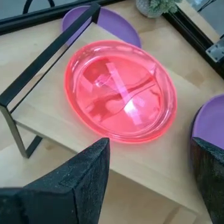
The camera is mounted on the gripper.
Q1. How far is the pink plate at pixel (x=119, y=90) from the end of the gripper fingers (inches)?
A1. approx. 7.2 inches

